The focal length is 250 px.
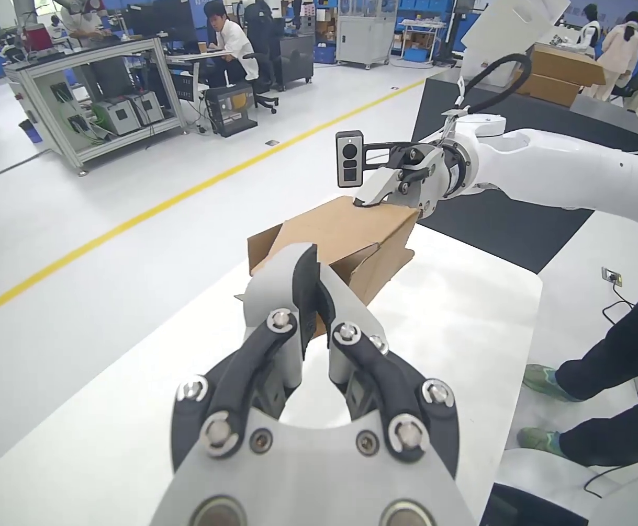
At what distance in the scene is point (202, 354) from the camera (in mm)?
447

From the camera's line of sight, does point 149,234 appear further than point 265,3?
No

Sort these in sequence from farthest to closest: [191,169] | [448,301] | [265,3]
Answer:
1. [265,3]
2. [191,169]
3. [448,301]

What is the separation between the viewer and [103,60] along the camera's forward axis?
7.716 feet

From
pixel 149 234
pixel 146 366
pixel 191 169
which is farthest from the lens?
pixel 191 169

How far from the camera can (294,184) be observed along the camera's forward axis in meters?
2.076

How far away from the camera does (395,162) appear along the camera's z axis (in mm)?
229

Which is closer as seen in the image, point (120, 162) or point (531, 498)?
point (531, 498)

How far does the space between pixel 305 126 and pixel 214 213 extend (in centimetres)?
176.5

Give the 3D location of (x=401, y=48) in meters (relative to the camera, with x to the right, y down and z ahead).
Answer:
(1.967, -5.135, 5.818)

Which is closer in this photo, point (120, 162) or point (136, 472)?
point (136, 472)

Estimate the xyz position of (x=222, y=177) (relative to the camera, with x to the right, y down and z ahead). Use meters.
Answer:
(-0.840, -0.748, 2.159)

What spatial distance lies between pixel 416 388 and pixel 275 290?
2.38 inches

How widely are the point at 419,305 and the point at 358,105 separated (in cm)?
375.9

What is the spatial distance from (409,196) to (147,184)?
2.501m

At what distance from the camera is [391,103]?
3536mm

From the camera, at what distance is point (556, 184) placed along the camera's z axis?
28.2cm

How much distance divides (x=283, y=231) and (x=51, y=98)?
9.949 ft

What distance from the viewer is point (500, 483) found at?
1.896 ft

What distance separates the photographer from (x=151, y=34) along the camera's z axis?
2261 mm

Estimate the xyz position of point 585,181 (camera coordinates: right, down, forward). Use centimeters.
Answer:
(30.6, -9.4, 26.9)

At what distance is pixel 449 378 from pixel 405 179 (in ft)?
1.189

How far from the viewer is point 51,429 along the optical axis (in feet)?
1.151
